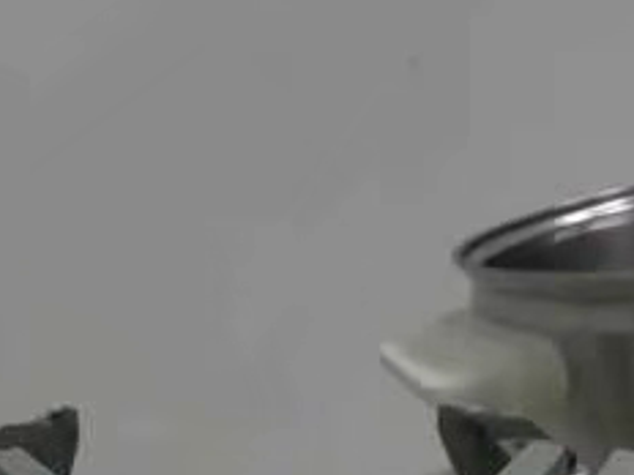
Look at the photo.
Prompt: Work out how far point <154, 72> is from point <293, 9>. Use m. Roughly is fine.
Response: Around 0.11 metres.

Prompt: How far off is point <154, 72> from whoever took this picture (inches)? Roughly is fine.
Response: Roughly 25 inches from the viewpoint.

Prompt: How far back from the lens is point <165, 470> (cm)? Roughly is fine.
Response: Close to 65 centimetres.

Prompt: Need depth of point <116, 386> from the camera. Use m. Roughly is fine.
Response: 0.64 metres from the camera.

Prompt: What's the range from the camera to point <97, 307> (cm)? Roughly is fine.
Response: About 64 centimetres.

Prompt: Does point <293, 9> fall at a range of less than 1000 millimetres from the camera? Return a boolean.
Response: True

